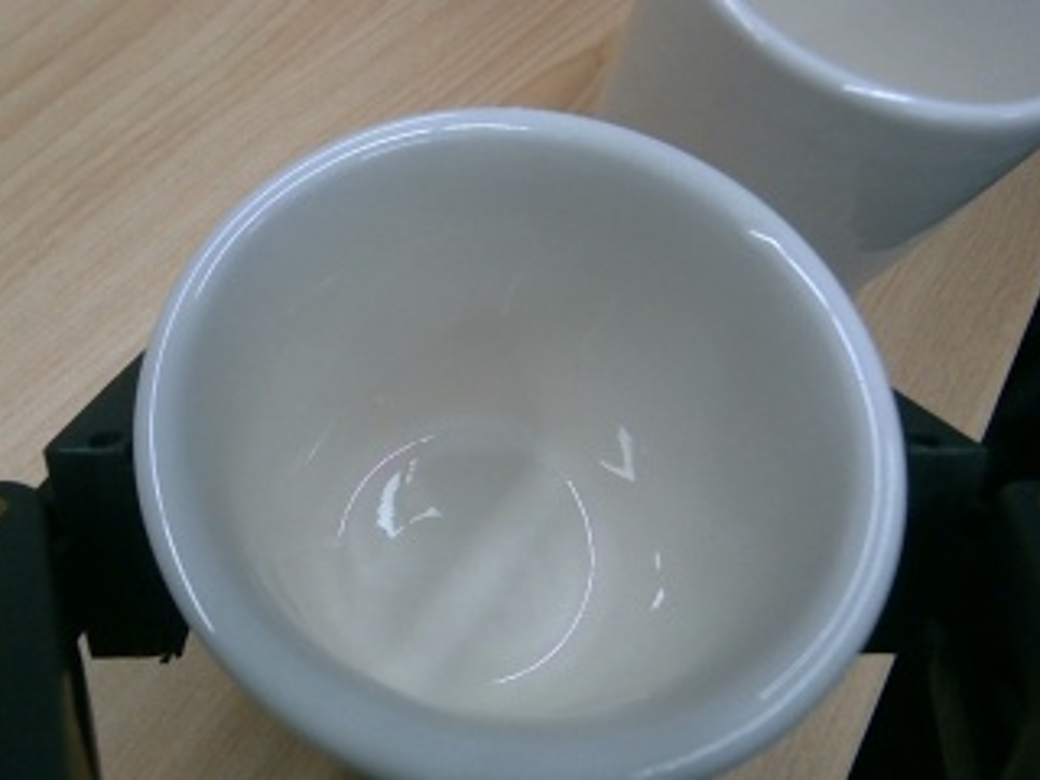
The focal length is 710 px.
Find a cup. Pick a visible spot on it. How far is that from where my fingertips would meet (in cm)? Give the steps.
Where the fingertips would meet: at (467, 359), depth ≈ 10.8 cm
Cup: at (518, 456), depth ≈ 10.3 cm
Forward = object depth - fingertip depth = 10.3 - 10.8 = -0.5 cm
Right of the fingertips ≈ 0.7 cm
Down from the fingertips ≈ 1.4 cm
Straight-line distance = √(forward² + right² + down²) = √((-0.5)² + 0.7² + 1.4²) = 1.6 cm
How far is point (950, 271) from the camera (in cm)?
16.5
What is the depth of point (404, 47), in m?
0.179
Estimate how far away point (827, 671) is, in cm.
6.1
